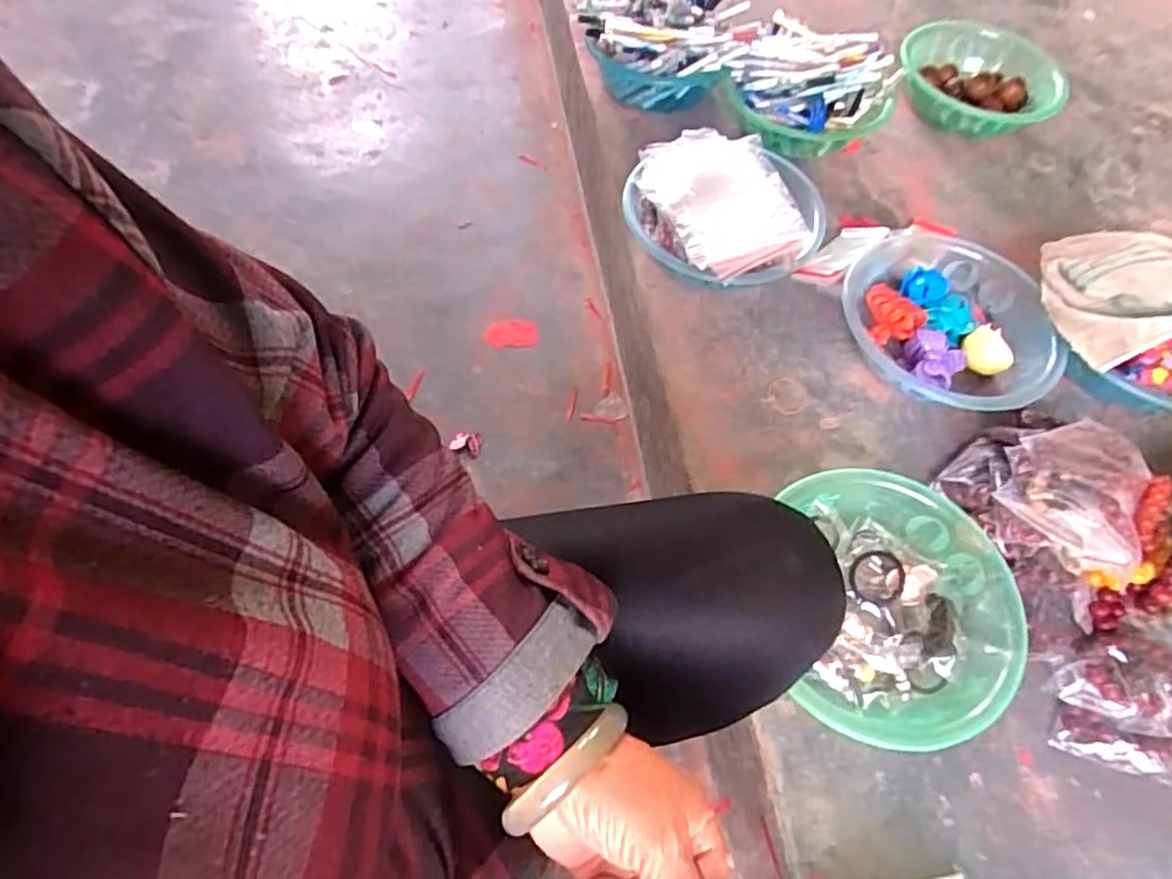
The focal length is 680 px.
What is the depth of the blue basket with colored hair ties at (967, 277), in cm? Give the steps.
Edge pixels: (846, 324), (1053, 326)
True span ~ 23.9 cm
Span in pixels = sqrt((1053 - 846)**2 + (326 - 324)**2) = 207 px
Depth = focal length * true span / span in pixels = 680 * 23.9 / 207 = 78.5 cm
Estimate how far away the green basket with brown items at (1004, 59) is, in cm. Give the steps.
Edge pixels: (897, 53), (1068, 98)
True span ~ 26.2 cm
Span in pixels = sqrt((1068 - 897)**2 + (98 - 53)**2) = 177 px
Depth = focal length * true span / span in pixels = 680 * 26.2 / 177 = 100.7 cm
